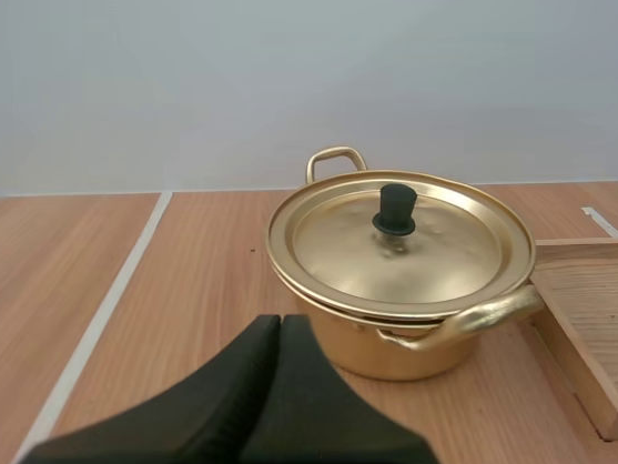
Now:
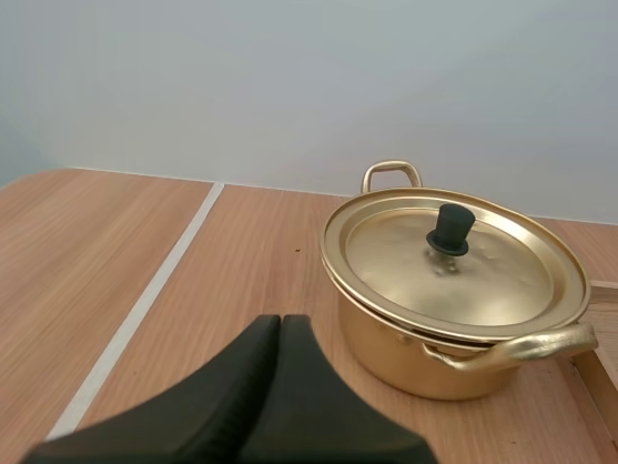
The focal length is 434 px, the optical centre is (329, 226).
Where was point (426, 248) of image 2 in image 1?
[373, 231]
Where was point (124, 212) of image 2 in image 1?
[68, 235]
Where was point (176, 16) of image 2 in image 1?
[92, 23]
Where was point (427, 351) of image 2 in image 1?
[382, 335]
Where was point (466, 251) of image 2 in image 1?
[413, 229]
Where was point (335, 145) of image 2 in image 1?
[279, 139]
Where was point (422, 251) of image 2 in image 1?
[369, 235]
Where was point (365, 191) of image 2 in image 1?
[309, 182]
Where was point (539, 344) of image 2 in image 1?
[485, 314]
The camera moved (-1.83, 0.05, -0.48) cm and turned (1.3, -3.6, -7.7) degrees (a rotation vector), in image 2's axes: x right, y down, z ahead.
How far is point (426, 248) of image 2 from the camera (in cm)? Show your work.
Same point in image 1: (373, 231)
Lens distortion: small
Corrected for the turn = (373, 231) rotated by (-1.3, 3.6, 7.7) degrees = (399, 249)
Parallax in x = 399 - 426 = -27 px
Pixels from centre = 399 - 329 = 70 px
Depth = (focal length * move right - pixels from centre * move ahead) / parallax = (434 * (-1.83) - 70 * (-0.48)) / (-27) = (-794.22 - (-33.6)) / (-27) = -760.62 / (-27) = 28.2 cm
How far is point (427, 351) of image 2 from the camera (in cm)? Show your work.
Same point in image 1: (382, 335)
Lens distortion: small
Corrected for the turn = (382, 335) rotated by (-1.3, 3.6, 7.7) degrees = (394, 355)
Parallax in x = 394 - 427 = -33 px
Pixels from centre = 394 - 329 = 65 px
Depth = (focal length * move right - pixels from centre * move ahead) / parallax = (434 * (-1.83) - 65 * (-0.48)) / (-33) = (-794.22 - (-31.2)) / (-33) = -763.02 / (-33) = 23.1 cm
